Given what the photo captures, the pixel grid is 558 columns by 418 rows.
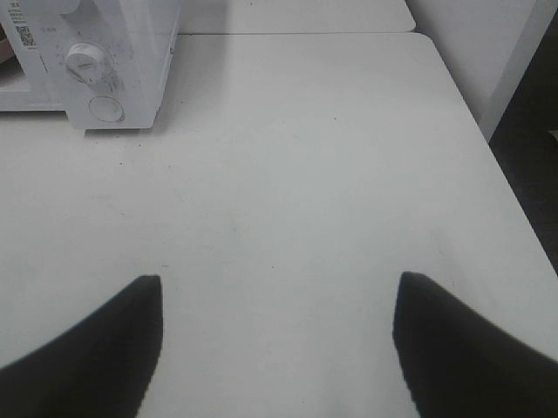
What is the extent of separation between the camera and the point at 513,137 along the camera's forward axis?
1649mm

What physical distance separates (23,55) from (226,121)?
0.741 ft

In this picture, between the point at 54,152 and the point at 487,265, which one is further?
the point at 54,152

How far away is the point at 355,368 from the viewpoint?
34.9 cm

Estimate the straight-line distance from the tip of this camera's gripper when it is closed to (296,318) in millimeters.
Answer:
268

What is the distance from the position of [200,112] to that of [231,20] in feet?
0.809

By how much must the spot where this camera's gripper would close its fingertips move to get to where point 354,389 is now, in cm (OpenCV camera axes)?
(5.8, 12.1, 21.8)

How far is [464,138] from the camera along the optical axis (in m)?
0.540

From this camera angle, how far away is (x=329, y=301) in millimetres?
388

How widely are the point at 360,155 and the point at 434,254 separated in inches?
5.91

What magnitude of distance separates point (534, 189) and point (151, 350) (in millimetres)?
1626

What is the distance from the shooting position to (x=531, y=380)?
6.9cm

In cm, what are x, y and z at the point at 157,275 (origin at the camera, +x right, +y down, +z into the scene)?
(-11.2, 7.7, 40.3)

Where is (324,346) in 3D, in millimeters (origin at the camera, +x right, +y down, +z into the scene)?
(38, 127, 361)

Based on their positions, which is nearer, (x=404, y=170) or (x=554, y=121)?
(x=404, y=170)

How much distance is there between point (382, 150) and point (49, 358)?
0.484 m

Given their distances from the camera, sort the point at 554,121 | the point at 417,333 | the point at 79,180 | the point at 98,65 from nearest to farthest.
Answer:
the point at 417,333, the point at 98,65, the point at 79,180, the point at 554,121

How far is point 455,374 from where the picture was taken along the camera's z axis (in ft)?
0.289

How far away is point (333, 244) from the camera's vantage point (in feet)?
1.409

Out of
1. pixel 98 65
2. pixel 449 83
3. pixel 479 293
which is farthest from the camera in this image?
pixel 449 83

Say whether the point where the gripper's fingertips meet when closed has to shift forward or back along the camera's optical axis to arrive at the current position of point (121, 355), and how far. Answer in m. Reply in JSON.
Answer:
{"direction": "back", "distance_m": 0.030}

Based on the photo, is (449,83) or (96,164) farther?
(449,83)

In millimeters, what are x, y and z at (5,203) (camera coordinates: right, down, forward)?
(-286, 12, 461)

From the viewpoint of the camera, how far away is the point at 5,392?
0.065m

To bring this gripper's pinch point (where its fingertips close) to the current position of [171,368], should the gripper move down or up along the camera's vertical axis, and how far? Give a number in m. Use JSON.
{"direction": "down", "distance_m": 0.109}

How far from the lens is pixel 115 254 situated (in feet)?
1.377

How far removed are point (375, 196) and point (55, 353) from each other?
0.422 meters
